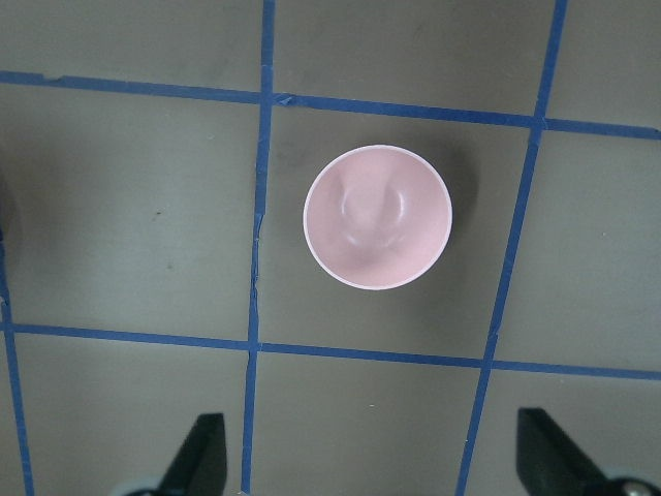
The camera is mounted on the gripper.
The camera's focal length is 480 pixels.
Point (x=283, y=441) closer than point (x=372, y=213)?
No.
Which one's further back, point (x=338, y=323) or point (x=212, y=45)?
point (x=338, y=323)
